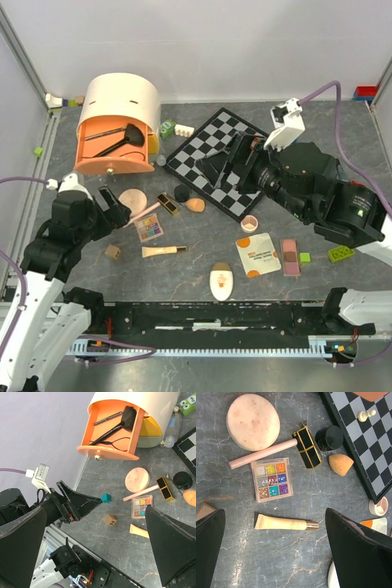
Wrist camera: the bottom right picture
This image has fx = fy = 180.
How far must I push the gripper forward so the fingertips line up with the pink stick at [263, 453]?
About 15.5 cm
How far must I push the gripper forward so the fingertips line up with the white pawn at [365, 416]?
About 26.6 cm
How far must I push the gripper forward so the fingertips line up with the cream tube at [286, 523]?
About 7.6 cm
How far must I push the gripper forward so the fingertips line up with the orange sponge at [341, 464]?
About 17.5 cm
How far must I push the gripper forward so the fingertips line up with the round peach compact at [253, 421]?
About 18.6 cm
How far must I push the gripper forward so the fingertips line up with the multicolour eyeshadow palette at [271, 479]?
About 12.9 cm
